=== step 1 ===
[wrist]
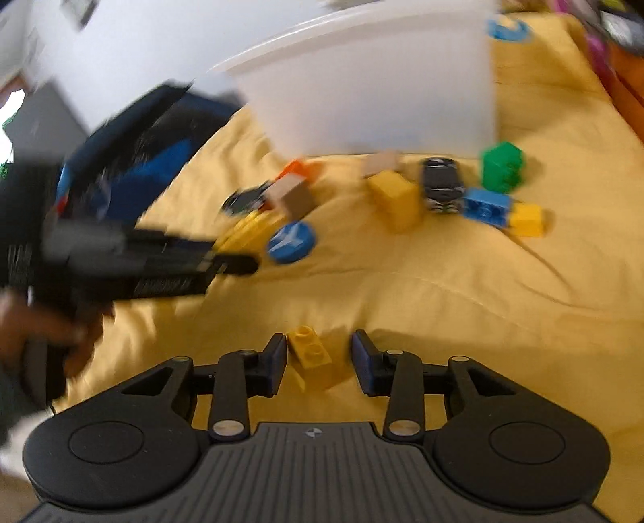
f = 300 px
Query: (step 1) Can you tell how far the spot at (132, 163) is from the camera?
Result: Around 66 centimeters.
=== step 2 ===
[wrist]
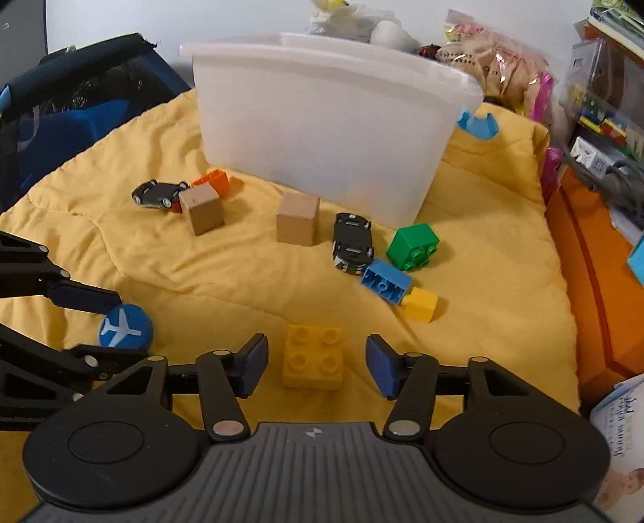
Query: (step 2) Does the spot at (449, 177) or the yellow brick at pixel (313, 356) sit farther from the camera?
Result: The spot at (449, 177) is the farther one.
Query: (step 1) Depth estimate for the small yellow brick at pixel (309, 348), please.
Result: 14 centimeters from the camera.
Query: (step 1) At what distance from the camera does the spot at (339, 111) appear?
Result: I'd estimate 24 centimeters.
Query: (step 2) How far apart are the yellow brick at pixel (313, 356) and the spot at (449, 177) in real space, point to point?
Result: Estimated: 30 centimeters.
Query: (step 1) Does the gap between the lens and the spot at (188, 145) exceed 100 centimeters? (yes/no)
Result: No.
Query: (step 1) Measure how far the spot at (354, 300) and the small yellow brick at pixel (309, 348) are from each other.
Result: Best guess: 5 centimeters.
